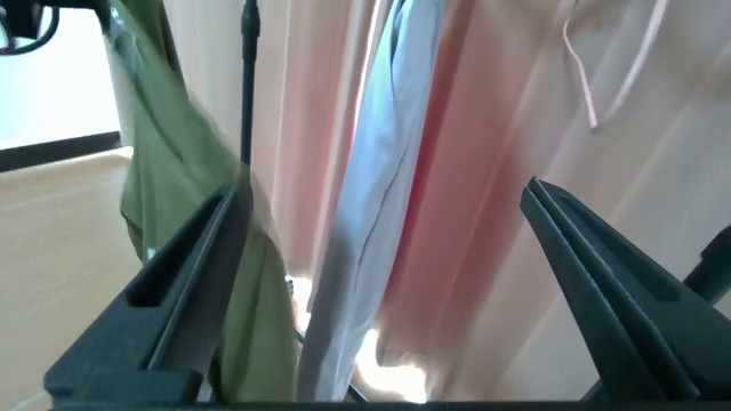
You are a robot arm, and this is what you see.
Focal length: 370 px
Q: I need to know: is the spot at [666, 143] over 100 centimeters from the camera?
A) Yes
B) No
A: B) No
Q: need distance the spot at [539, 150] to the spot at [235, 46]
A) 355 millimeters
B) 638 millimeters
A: B) 638 millimeters
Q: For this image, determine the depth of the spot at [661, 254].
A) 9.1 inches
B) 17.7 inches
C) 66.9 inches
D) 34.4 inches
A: B) 17.7 inches
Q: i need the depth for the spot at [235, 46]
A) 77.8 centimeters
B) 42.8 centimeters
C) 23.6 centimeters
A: A) 77.8 centimeters
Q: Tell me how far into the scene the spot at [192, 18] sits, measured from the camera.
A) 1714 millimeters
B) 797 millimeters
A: B) 797 millimeters
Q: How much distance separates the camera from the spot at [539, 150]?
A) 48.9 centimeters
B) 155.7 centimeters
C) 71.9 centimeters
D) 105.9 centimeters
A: A) 48.9 centimeters
